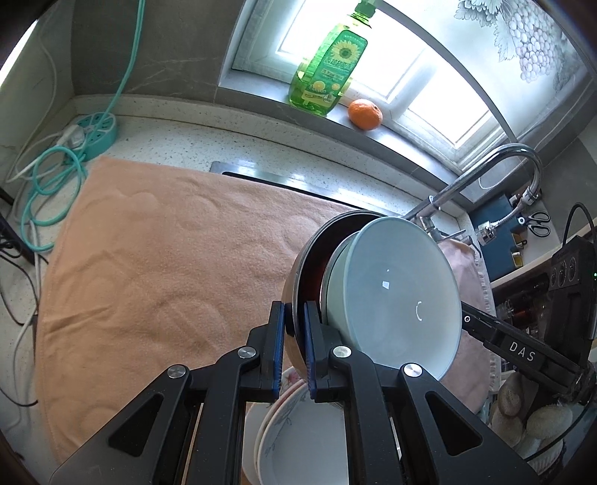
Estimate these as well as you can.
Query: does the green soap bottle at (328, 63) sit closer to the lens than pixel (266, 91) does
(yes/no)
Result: Yes.
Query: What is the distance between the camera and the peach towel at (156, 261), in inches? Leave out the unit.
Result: 8.5
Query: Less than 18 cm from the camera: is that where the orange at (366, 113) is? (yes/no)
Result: No.
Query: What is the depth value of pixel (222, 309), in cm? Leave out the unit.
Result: 22.3
